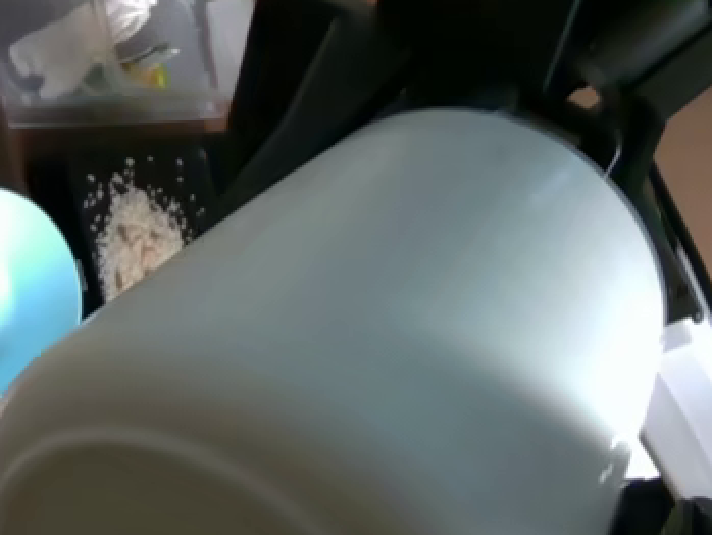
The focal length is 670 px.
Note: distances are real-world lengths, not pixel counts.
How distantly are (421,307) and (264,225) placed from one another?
0.072 ft

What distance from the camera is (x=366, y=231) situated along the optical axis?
7.4cm

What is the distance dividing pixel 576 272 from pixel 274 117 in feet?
0.397

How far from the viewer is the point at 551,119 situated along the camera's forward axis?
169mm

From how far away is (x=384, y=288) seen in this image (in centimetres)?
6.5

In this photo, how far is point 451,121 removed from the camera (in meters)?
0.108

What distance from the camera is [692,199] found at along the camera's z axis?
2.755ft

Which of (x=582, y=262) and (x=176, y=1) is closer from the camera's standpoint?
(x=582, y=262)

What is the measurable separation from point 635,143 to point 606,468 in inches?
7.35

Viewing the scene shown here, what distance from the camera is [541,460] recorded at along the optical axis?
0.061m

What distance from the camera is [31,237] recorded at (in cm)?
42.0

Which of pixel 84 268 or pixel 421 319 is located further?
pixel 84 268

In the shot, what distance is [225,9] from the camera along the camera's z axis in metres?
0.698

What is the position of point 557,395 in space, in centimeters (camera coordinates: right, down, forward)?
(2.1, 1.4, 6.9)

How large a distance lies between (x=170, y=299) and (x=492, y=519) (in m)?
0.034

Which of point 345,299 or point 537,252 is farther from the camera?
point 537,252

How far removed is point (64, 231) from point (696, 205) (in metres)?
0.740

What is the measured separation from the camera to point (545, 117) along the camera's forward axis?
0.553 feet

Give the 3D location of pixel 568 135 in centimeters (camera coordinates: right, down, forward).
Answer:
(5.3, -3.3, 16.7)

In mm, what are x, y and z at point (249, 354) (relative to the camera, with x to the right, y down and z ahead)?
(-8, 7, 53)

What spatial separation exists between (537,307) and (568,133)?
0.105 metres

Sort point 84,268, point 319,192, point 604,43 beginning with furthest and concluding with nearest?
1. point 84,268
2. point 604,43
3. point 319,192

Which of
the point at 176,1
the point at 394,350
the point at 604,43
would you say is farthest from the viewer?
the point at 176,1
